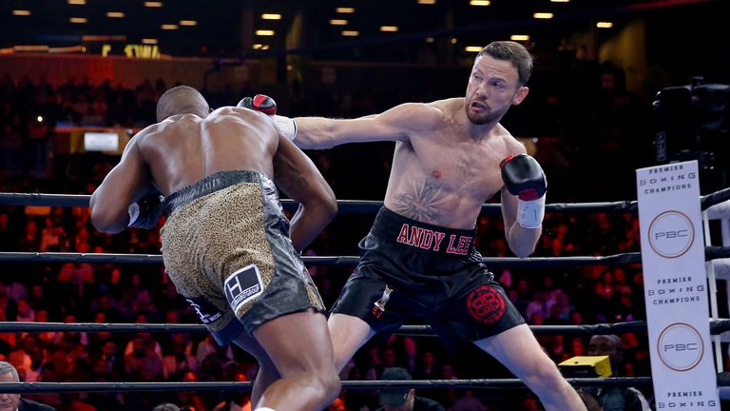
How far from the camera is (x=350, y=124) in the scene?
3270 mm

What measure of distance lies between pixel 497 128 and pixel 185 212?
138cm

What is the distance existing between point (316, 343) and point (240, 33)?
15603mm

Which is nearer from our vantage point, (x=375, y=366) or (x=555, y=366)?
(x=555, y=366)

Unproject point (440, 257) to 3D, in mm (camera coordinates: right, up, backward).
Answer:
(263, -180, -3303)

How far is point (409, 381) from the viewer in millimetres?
3324

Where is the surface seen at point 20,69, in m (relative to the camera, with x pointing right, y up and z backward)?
(-5.48, 2.15, -15.10)

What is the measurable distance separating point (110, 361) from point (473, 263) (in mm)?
5128

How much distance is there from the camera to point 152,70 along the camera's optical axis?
1566cm

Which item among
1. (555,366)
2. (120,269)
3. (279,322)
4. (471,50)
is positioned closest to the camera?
(279,322)

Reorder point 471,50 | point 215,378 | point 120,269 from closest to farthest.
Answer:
1. point 215,378
2. point 120,269
3. point 471,50

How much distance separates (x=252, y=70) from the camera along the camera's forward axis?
15.7 metres

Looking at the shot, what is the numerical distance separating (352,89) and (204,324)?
13.5 m

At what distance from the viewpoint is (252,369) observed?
24.4ft

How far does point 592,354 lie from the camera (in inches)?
212

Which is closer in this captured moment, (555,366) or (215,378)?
(555,366)

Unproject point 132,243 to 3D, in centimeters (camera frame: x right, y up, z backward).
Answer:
(-241, -39, -986)

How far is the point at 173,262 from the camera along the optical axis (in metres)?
2.59

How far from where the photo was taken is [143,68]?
15.7 metres

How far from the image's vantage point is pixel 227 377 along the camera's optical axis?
23.3ft

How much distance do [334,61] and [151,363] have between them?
10362 millimetres

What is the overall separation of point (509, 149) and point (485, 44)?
50.8ft
